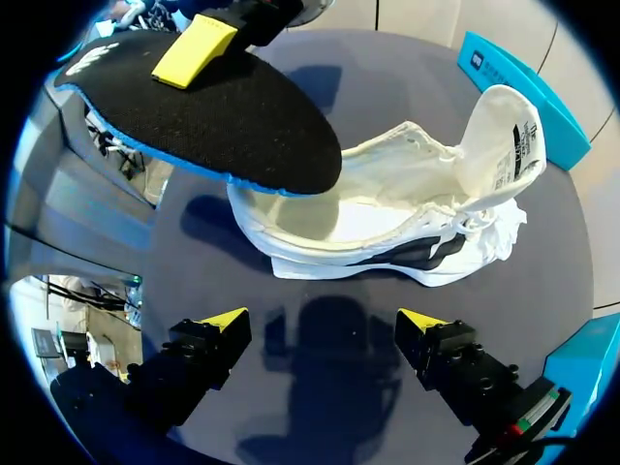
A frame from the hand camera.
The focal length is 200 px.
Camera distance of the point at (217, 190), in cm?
24.2
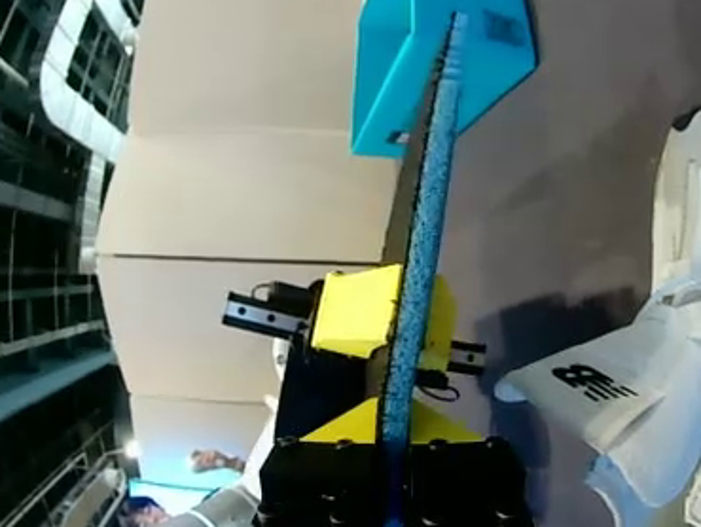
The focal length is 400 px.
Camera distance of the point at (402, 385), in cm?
8.8
